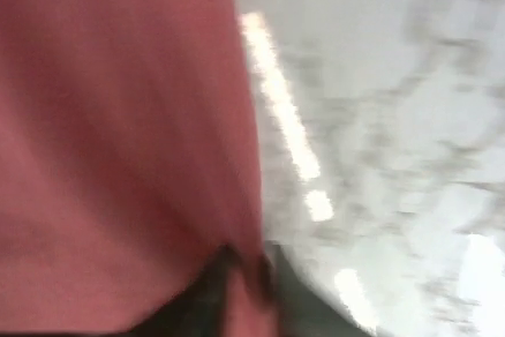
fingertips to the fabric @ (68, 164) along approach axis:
0.007 metres
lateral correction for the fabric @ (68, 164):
Left: 0.050 metres
